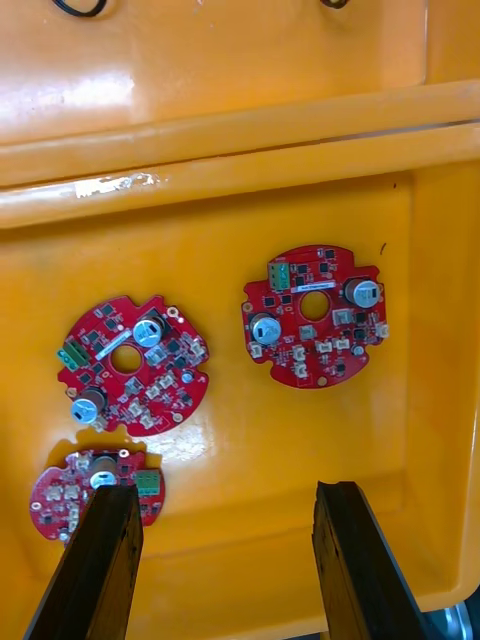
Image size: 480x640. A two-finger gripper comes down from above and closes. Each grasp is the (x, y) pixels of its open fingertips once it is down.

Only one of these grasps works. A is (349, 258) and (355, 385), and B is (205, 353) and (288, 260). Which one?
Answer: A

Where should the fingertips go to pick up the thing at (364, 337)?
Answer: [[276, 386], [278, 252]]

